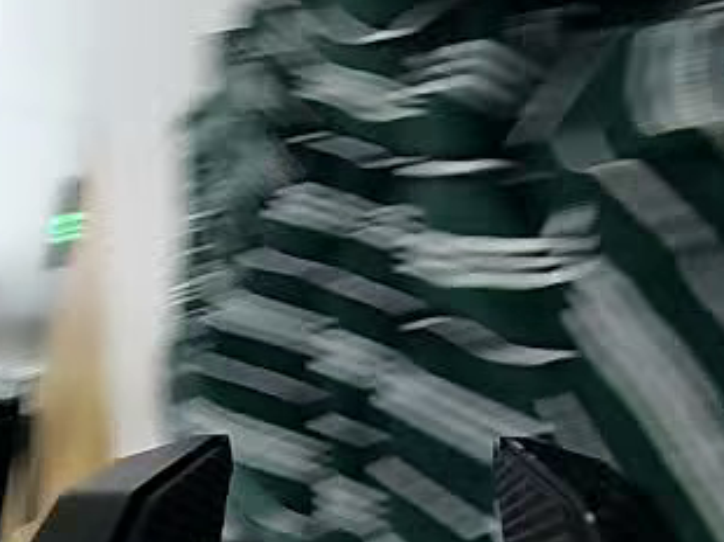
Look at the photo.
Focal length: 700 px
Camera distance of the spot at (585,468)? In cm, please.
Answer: 7.7
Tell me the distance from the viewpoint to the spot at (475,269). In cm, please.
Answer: 15.1
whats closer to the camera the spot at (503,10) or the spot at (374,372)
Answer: spot at (503,10)
